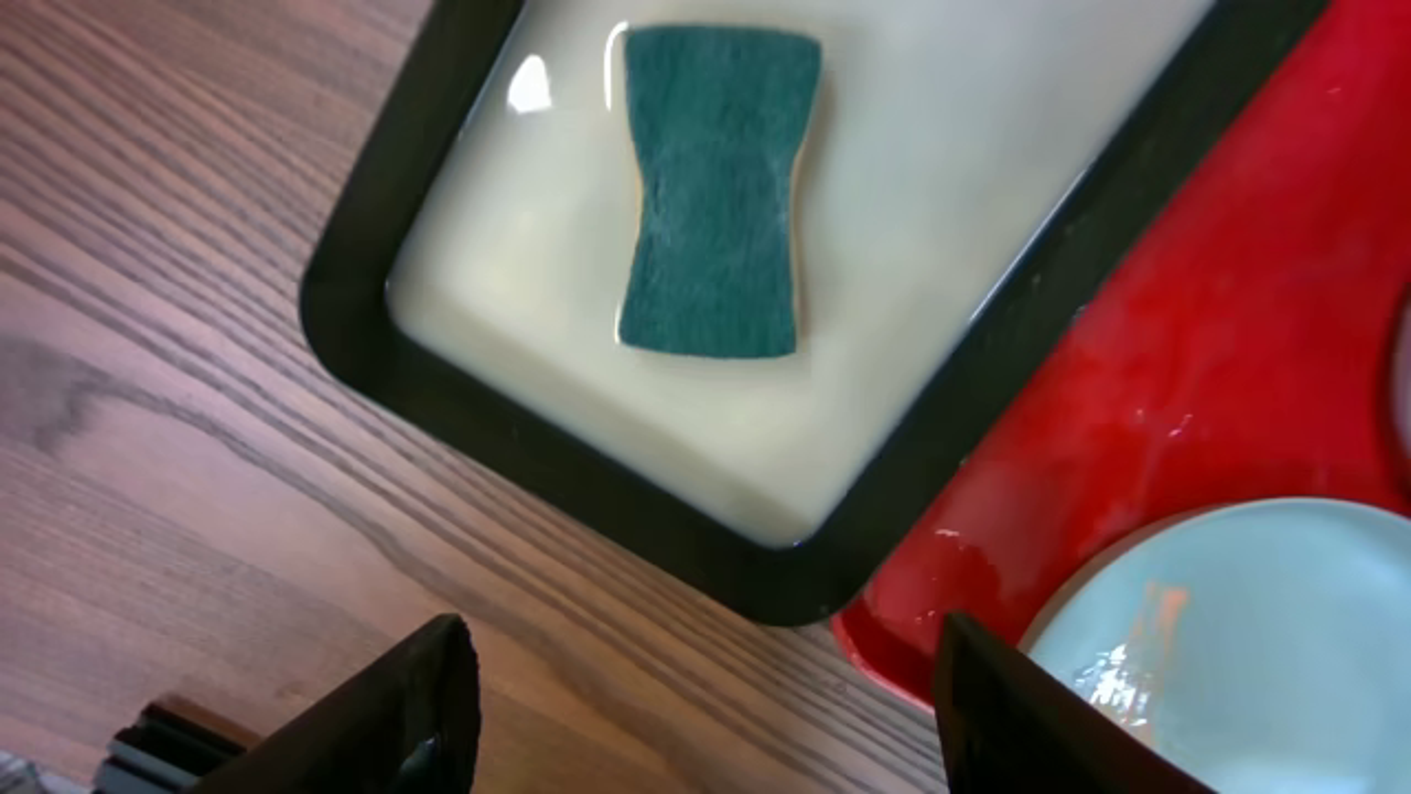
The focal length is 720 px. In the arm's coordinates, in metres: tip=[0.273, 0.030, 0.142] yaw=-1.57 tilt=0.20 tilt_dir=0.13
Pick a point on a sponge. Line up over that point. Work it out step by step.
Sponge: at (722, 80)
Spot straight below the gripper: (717, 382)
Error right in the image: about 0.001 m
Error up in the image: about 0.090 m
Image right, in the arm's axes = (cos(yaw), sin(yaw)) = (cos(-1.57), sin(-1.57)) = (0.001, -1.000)
Image up, in the arm's axes = (-sin(yaw), cos(yaw)) = (1.000, 0.001)
Move = error right * image right + error up * image up = 0.001 * (0.001, -1.000) + 0.090 * (1.000, 0.001) = (0.090, -0.001) m
New position = tip + move = (0.273, 0.030) + (0.090, -0.001) = (0.363, 0.029) m
Distance to move = sqrt(0.090^2 + (-0.001)^2) = 0.090 m
Already lined up (within 0.02 m)? 0.090 >= 0.02, so no
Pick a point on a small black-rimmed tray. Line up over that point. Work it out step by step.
Small black-rimmed tray: at (1026, 212)
Spot straight below the gripper: (717, 382)
Error right in the image: about 0.097 m
Error up in the image: about 0.056 m
Image right, in the arm's axes = (cos(yaw), sin(yaw)) = (cos(-1.57), sin(-1.57)) = (0.001, -1.000)
Image up, in the arm's axes = (-sin(yaw), cos(yaw)) = (1.000, 0.001)
Move = error right * image right + error up * image up = 0.097 * (0.001, -1.000) + 0.056 * (1.000, 0.001) = (0.056, -0.097) m
New position = tip + move = (0.273, 0.030) + (0.056, -0.097) = (0.329, -0.067) m
Distance to move = sqrt(0.056^2 + (-0.097)^2) = 0.112 m
Already lined up (within 0.02 m)? 0.112 >= 0.02, so no
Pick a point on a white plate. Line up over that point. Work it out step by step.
White plate: at (1231, 636)
Spot straight below the gripper: (717, 382)
Error right in the image: about 0.190 m
Error up in the image: about -0.093 m
Image right, in the arm's axes = (cos(yaw), sin(yaw)) = (cos(-1.57), sin(-1.57)) = (0.001, -1.000)
Image up, in the arm's axes = (-sin(yaw), cos(yaw)) = (1.000, 0.001)
Move = error right * image right + error up * image up = 0.190 * (0.001, -1.000) + (-0.093) * (1.000, 0.001) = (-0.093, -0.190) m
New position = tip + move = (0.273, 0.030) + (-0.093, -0.190) = (0.180, -0.160) m
Distance to move = sqrt((-0.093)^2 + (-0.190)^2) = 0.212 m
Already lined up (within 0.02 m)? 0.212 >= 0.02, so no
